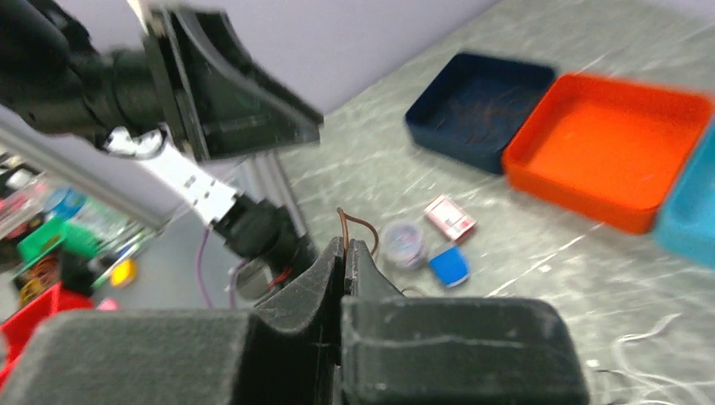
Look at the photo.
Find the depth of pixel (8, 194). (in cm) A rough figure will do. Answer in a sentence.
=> In camera coordinates, pixel (8, 194) has a depth of 116 cm.
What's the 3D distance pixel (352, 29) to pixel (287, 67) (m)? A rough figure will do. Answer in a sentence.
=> The segment joining pixel (352, 29) and pixel (287, 67) has a length of 0.15 m.
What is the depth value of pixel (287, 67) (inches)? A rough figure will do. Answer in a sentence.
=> From the lens, pixel (287, 67) is about 28 in away.
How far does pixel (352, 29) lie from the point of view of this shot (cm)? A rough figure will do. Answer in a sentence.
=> The camera is separated from pixel (352, 29) by 71 cm.
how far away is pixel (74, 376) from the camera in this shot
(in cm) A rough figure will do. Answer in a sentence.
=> Pixel (74, 376) is at a depth of 3 cm.
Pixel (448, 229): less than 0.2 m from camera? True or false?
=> false
